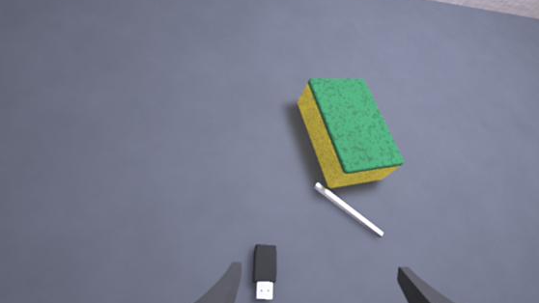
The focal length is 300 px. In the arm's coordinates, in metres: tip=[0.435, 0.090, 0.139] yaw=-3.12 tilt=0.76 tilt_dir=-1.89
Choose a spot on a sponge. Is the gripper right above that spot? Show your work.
Sponge: pixel (348, 131)
Going straight down, the gripper lands at: (273, 290)
Error right in the image ≈ 0.057 m
Error up in the image ≈ 0.144 m
Image right, in the arm's axes = (cos(yaw), sin(yaw)) = (cos(-3.12), sin(-3.12)) = (-1.000, -0.022)
Image up, in the arm's axes = (-sin(yaw), cos(yaw)) = (0.022, -1.000)
Move = error right × image right + error up × image up = 0.057 × (-1.000, -0.022) + 0.144 × (0.022, -1.000) = (-0.054, -0.145) m
Target = tip + move = (0.435, 0.090) + (-0.054, -0.145) = (0.381, -0.055) m
Length of the move = √((-0.054)² + (-0.145)²) = 0.155 m
Lined up (within 0.02 m)? 0.155 ≥ 0.02, so no
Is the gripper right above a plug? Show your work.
Plug: pixel (264, 270)
Going straight down, the gripper lands at: (273, 290)
Error right in the image ≈ -0.011 m
Error up in the image ≈ 0.013 m
Image right, in the arm's axes = (cos(yaw), sin(yaw)) = (cos(-3.12), sin(-3.12)) = (-1.000, -0.022)
Image up, in the arm's axes = (-sin(yaw), cos(yaw)) = (0.022, -1.000)
Move = error right × image right + error up × image up = -0.011 × (-1.000, -0.022) + 0.013 × (0.022, -1.000) = (0.011, -0.013) m
Target = tip + move = (0.435, 0.090) + (0.011, -0.013) = (0.446, 0.077) m
Length of the move = √(0.011² + (-0.013)²) = 0.017 m
Lined up (within 0.02 m)? 0.017 < 0.02, so yes
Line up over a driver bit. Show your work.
Driver bit: pixel (348, 209)
Going straight down, the gripper lands at: (273, 290)
Error right in the image ≈ 0.069 m
Error up in the image ≈ 0.077 m
Image right, in the arm's axes = (cos(yaw), sin(yaw)) = (cos(-3.12), sin(-3.12)) = (-1.000, -0.022)
Image up, in the arm's axes = (-sin(yaw), cos(yaw)) = (0.022, -1.000)
Move = error right × image right + error up × image up = 0.069 × (-1.000, -0.022) + 0.077 × (0.022, -1.000) = (-0.067, -0.079) m
Target = tip + move = (0.435, 0.090) + (-0.067, -0.079) = (0.368, 0.011) m
Length of the move = √((-0.067)² + (-0.079)²) = 0.104 m
Lined up before the move (within 0.02 m)? 0.104 ≥ 0.02, so no
